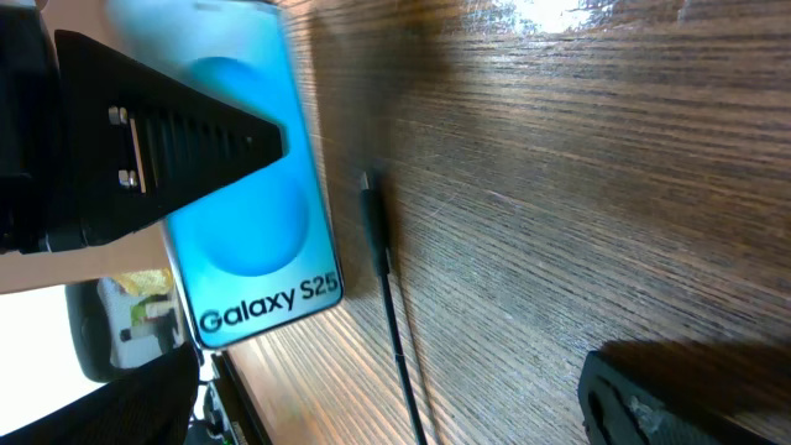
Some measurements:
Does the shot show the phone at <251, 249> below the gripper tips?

no

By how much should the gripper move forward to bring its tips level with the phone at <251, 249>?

7.4 centimetres

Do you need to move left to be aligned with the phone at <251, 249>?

yes

